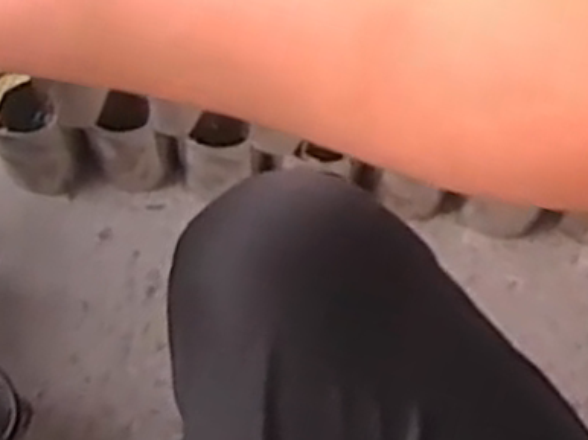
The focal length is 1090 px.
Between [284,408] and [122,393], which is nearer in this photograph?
[284,408]

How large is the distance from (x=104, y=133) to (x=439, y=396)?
56.9 centimetres

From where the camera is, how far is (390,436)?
51.0 centimetres

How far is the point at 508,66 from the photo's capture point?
30.7cm

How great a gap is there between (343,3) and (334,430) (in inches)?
10.17

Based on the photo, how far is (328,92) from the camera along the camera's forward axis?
320 mm

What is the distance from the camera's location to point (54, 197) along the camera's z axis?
3.489 ft

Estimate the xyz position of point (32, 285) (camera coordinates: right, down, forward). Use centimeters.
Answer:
(-25.2, 6.3, 103.8)

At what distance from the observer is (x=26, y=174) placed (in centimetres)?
103.4

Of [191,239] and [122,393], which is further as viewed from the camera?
[122,393]

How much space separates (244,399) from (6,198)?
0.603 metres

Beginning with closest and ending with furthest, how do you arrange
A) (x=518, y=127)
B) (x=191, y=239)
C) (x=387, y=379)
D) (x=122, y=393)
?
(x=518, y=127) < (x=387, y=379) < (x=191, y=239) < (x=122, y=393)

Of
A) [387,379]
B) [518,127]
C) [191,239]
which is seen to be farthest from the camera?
[191,239]

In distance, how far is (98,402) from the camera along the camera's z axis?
99.9cm

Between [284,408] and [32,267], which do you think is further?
[32,267]

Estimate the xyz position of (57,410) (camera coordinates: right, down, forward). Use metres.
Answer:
(-0.218, 0.175, 0.992)

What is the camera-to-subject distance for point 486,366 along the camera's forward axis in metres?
0.515

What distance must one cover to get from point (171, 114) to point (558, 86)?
2.251 feet

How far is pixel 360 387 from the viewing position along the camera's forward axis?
50.7 centimetres

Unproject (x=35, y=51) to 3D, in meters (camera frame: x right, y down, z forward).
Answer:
(-0.078, -0.051, 0.323)

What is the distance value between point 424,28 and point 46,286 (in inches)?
31.07

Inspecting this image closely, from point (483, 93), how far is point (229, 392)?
26.5 centimetres

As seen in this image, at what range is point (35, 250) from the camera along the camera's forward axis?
105.1 cm
